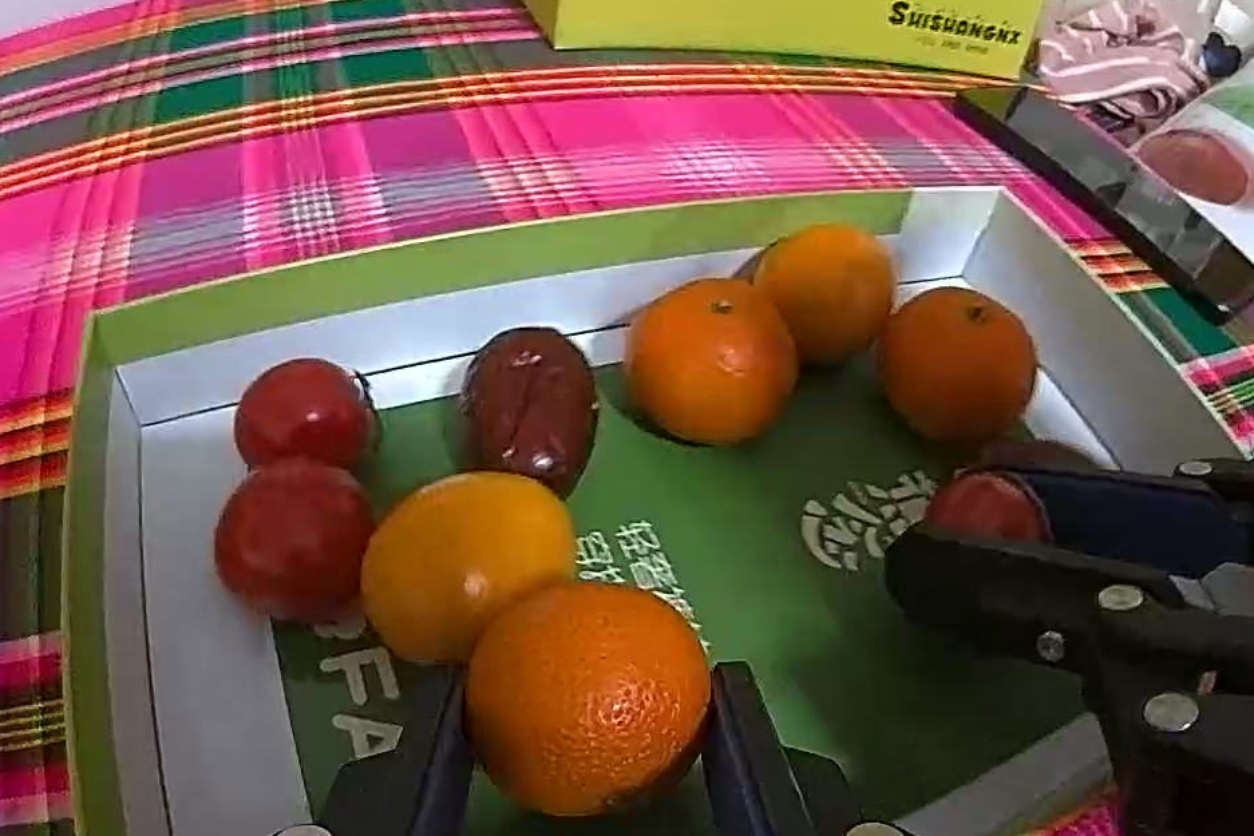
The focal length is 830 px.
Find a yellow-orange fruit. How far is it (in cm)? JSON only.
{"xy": [466, 563], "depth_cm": 12.1}
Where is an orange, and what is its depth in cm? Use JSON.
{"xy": [589, 697], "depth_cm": 10.5}
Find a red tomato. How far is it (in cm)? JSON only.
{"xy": [984, 506], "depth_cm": 14.3}
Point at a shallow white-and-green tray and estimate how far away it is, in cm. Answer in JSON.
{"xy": [125, 503], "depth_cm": 14.7}
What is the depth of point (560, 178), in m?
0.251
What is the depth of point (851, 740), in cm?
14.3
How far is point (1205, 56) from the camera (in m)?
0.554
